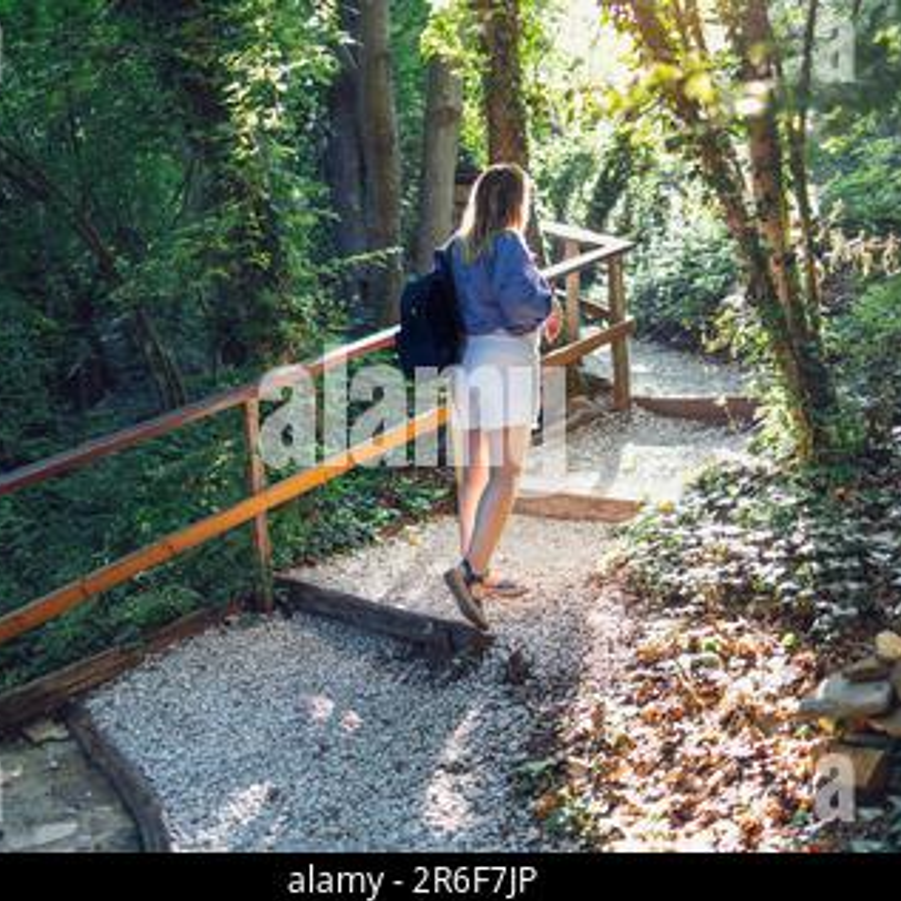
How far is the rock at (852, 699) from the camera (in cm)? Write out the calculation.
Edge pixels: (808, 694), (891, 704)
True size ≈ 28.2 cm
Apparent size = √((891 - 808)² + (704 - 694)²) = 84 px
Focal length ≈ 1440 px
Distance = focal length × true size / apparent size = 1440 × 28.2 / 84 = 483.4 cm
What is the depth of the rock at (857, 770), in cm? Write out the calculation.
Edge pixels: (819, 768), (885, 768)
True size ≈ 21.2 cm
Apparent size = 885 - 819 = 66 px
Distance = focal length × true size / apparent size = 1440 × 21.2 / 66 = 462.5 cm
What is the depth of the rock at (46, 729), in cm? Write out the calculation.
Edge pixels: (22, 733), (66, 727)
True size ≈ 19.9 cm
Apparent size = √((66 - 22)² + (733 - 727)²) = 44 px
Distance = focal length × true size / apparent size = 1440 × 19.9 / 44 = 651.3 cm
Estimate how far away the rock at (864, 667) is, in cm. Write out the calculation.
Edge pixels: (843, 669), (891, 669)
True size ≈ 16.3 cm
Apparent size = 891 - 843 = 48 px
Distance = focal length × true size / apparent size = 1440 × 16.3 / 48 = 489.0 cm
